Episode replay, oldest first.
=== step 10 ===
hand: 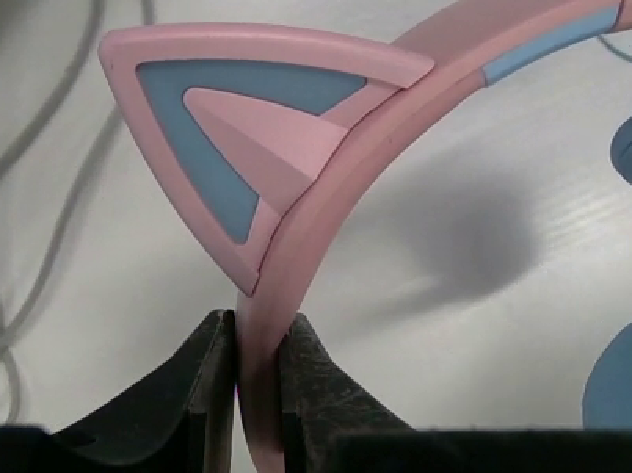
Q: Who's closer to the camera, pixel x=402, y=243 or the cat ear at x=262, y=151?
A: cat ear at x=262, y=151
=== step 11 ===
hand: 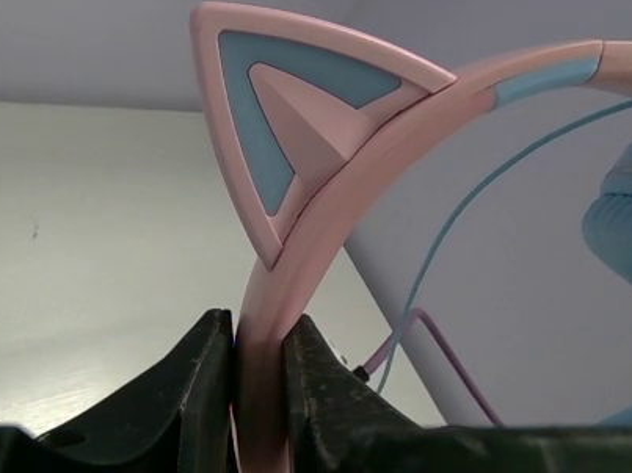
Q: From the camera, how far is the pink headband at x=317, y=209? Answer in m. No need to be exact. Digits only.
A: 0.12
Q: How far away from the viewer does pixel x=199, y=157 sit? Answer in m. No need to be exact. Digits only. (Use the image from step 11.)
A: 0.87
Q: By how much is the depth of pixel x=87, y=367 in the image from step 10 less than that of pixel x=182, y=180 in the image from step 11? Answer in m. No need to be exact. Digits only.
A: 0.53
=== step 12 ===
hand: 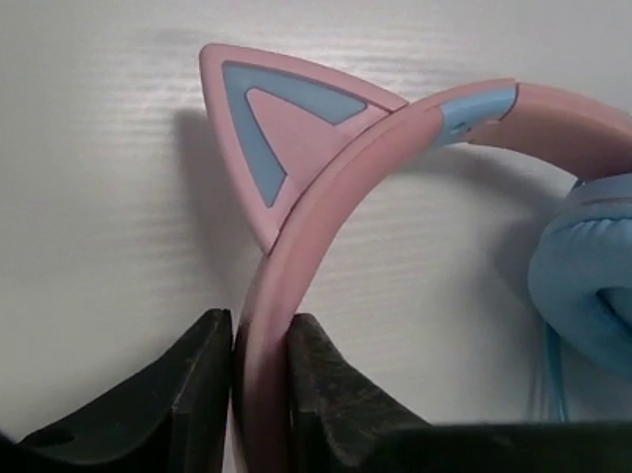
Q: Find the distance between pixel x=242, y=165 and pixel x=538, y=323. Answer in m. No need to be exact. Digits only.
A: 0.12
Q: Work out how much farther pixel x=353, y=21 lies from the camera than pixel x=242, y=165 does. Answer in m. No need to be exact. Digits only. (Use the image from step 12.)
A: 0.05
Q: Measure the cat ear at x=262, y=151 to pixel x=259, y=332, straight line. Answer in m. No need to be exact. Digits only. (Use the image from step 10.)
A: 0.04
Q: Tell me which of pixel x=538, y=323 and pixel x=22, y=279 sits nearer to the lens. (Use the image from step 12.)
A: pixel x=22, y=279
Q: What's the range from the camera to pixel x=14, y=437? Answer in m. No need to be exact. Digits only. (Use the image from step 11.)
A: 0.04
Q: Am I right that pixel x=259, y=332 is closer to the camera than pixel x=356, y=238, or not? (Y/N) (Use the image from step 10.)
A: Y.
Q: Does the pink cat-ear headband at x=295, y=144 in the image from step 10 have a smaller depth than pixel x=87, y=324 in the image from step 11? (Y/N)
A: Y.
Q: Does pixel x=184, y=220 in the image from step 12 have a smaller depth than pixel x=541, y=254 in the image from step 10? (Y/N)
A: Y.
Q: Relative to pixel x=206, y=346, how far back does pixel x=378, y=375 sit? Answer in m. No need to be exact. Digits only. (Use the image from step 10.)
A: 0.18
